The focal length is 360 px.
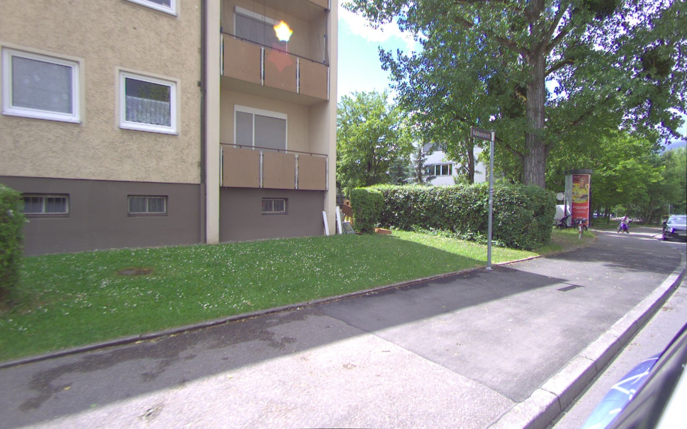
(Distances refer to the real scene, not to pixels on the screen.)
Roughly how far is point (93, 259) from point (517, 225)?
35.5ft

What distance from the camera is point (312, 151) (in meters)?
10.9

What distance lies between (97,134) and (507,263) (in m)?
9.67

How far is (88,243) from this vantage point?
25.0ft

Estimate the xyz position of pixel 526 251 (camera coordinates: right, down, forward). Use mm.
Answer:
(5469, 1163, 10379)

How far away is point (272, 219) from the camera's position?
10269 millimetres

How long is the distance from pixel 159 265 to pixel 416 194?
33.0ft

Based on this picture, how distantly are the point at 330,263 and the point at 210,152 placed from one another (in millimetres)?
4323

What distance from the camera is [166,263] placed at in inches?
249

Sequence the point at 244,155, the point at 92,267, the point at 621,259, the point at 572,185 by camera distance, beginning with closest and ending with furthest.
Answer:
the point at 92,267
the point at 244,155
the point at 621,259
the point at 572,185

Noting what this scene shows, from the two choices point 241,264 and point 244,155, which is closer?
point 241,264

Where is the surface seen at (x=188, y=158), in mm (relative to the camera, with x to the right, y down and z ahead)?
(-3739, -1250, 8822)

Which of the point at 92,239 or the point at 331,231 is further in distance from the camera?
the point at 331,231

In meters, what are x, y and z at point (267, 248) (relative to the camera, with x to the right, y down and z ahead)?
(-1.57, 0.81, 7.85)

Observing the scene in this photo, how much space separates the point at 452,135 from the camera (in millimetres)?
15540

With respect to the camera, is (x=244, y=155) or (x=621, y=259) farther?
(x=621, y=259)

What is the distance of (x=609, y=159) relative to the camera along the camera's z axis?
104 feet

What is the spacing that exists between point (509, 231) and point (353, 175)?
2310cm

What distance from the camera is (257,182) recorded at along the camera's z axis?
974 centimetres

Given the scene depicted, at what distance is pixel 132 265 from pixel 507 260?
8065 mm

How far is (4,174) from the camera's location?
6.79 metres

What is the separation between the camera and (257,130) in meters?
11.0

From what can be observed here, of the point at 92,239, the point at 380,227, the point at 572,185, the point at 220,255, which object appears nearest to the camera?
the point at 220,255
